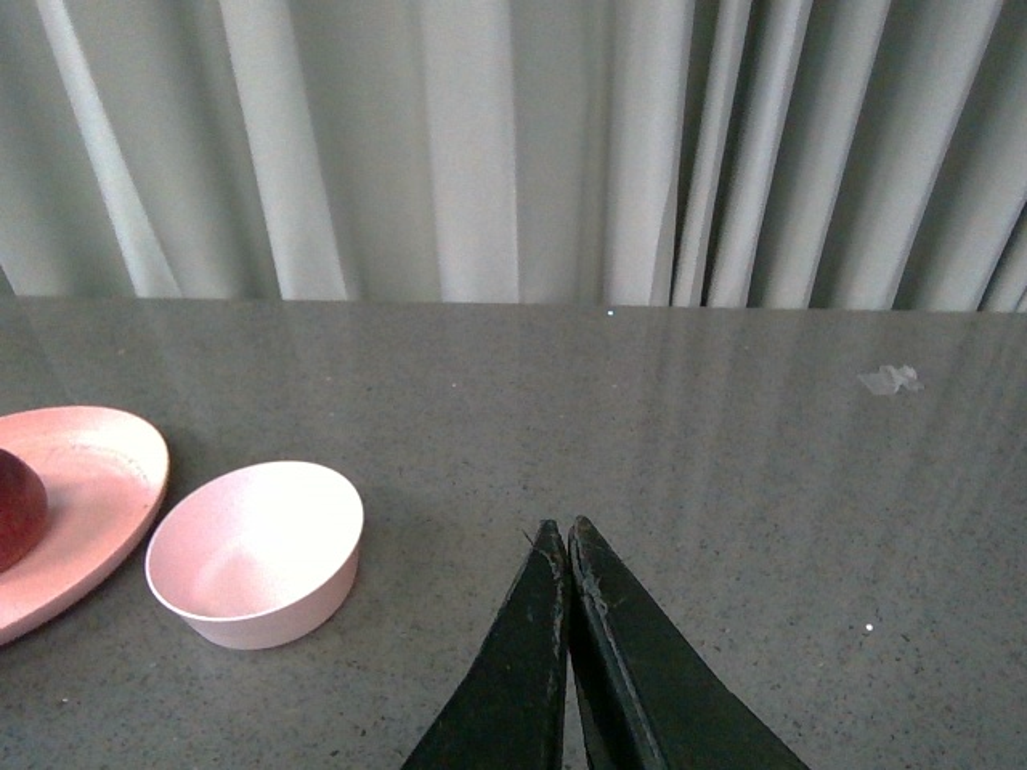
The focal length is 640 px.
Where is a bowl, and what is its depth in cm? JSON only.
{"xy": [251, 560], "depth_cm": 40.2}
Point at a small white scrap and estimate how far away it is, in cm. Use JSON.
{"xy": [886, 380], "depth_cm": 58.7}
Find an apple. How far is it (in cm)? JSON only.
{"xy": [23, 493], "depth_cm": 39.9}
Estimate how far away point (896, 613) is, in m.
0.372
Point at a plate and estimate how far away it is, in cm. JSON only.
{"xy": [98, 457], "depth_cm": 48.9}
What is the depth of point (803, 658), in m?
0.348
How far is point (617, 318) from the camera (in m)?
0.702
